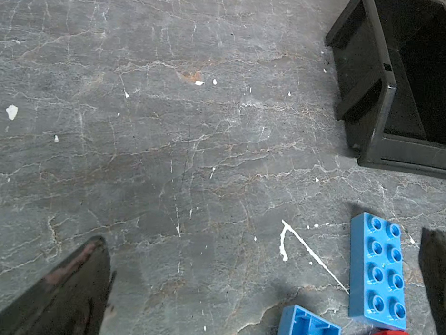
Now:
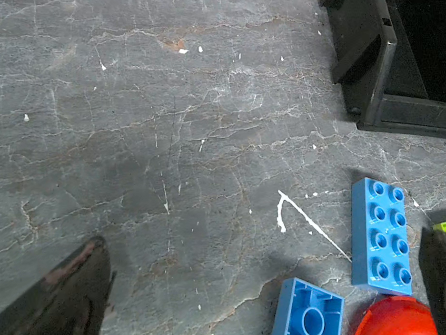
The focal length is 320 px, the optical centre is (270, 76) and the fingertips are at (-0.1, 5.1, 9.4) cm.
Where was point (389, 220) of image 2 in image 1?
[386, 255]
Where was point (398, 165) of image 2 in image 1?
[395, 201]
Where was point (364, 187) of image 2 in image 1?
[363, 221]
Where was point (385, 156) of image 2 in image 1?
[384, 192]
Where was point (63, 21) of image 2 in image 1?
[93, 51]
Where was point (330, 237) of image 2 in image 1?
[329, 268]
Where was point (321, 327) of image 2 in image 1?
out of view
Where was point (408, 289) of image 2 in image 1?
[403, 323]
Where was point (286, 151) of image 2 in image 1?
[290, 182]
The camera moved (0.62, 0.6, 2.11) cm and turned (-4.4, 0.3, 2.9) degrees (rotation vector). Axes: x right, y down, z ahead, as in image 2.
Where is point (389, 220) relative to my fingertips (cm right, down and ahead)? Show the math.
In image 1: (386, 255)
Lens distortion: small
Corrected for the turn = (386, 255) rotated by (4.4, -0.3, -2.9) degrees = (388, 218)
Parallax in y = 218 - 220 = -2 px, too small to triangulate
Depth by eye ≈ 22.4 cm
Right of the camera ≈ 8.4 cm
Down from the camera ≈ 9.4 cm
Offset = (right, down, depth) - fingertips = (8.4, 9.4, 22.4) - (-0.1, 5.1, 9.4) = (8.5, 4.3, 13.0) cm
Would the fingertips close on that exact spot? no
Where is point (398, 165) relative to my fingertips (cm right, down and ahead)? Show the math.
In image 1: (395, 201)
Lens distortion: small
Corrected for the turn = (395, 201) rotated by (4.4, -0.3, -2.9) degrees = (395, 167)
Parallax in x = 395 - 398 = -3 px, too small to triangulate
Depth by eye ≈ 27.3 cm
Right of the camera ≈ 10.9 cm
Down from the camera ≈ 7.1 cm
Offset = (right, down, depth) - fingertips = (10.9, 7.1, 27.3) - (-0.1, 5.1, 9.4) = (11.0, 2.0, 17.9) cm
Would the fingertips close on that exact spot? no
